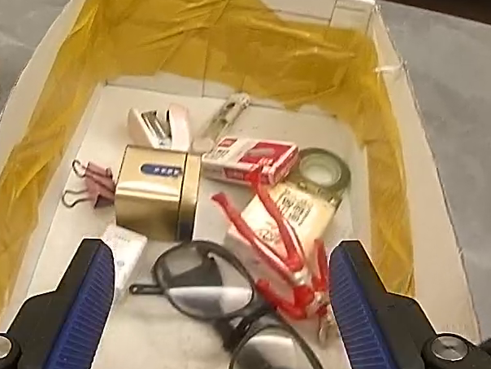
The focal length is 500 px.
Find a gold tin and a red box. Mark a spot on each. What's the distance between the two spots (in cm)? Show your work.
Gold tin: at (156, 192), depth ~ 30.2 cm
Red box: at (249, 160), depth ~ 34.7 cm
Difference in the image plane ~ 6.2 cm
Depth difference = 34.7 - 30.2 = 4.5 cm
Straight-line distance = sqrt(difference in the image plane**2 + depth difference**2) = sqrt(6.2**2 + 4.5**2) = 7.7 cm
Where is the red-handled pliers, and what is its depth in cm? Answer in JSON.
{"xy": [278, 261], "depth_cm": 28.8}
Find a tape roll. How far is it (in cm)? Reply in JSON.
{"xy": [323, 172], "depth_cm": 38.5}
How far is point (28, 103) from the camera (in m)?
0.272
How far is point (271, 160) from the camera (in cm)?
34.0
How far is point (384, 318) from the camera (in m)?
0.087
